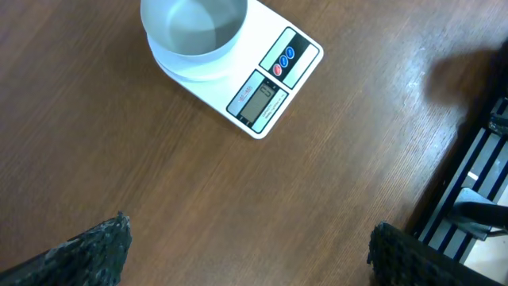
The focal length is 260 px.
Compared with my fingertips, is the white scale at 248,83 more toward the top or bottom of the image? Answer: The white scale at 248,83 is closer to the top edge than the fingertips.
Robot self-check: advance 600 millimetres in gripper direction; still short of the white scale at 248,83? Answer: no
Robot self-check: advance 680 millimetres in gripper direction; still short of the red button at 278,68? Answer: no
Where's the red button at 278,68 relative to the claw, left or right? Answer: In this image, the red button at 278,68 sits on the gripper's right.
